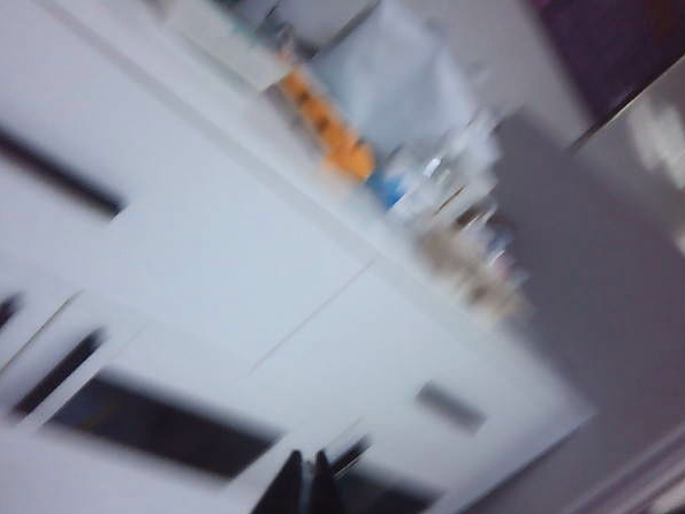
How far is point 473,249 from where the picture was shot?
0.69 metres

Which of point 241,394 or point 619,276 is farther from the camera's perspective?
point 619,276

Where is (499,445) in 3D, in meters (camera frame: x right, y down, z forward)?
(0.261, 0.314, 0.866)

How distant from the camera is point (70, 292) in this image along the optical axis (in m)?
0.47

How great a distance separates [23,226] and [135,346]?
0.16 meters

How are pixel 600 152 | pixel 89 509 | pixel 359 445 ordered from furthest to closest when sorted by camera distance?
pixel 600 152 > pixel 359 445 > pixel 89 509

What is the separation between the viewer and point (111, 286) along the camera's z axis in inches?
18.92

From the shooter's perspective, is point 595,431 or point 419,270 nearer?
point 419,270

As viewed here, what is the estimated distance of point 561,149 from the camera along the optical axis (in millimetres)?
1140

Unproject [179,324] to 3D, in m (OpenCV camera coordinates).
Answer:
(-0.163, 0.067, 0.528)

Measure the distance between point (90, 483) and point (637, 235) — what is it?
3.099 feet

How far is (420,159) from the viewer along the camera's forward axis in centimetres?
63.2

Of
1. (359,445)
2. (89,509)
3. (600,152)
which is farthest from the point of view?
(600,152)

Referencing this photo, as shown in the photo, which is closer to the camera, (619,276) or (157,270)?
(157,270)

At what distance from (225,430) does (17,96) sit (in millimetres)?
433

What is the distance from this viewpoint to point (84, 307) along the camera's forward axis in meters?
0.49

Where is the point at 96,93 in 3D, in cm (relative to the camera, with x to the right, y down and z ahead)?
(-17.6, -11.7, 38.2)

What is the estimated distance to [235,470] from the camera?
702 millimetres

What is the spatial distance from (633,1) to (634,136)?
401mm

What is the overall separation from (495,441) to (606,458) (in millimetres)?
186

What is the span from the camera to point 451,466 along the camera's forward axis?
865 millimetres

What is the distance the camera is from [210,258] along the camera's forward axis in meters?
0.49

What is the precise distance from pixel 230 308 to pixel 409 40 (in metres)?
0.46
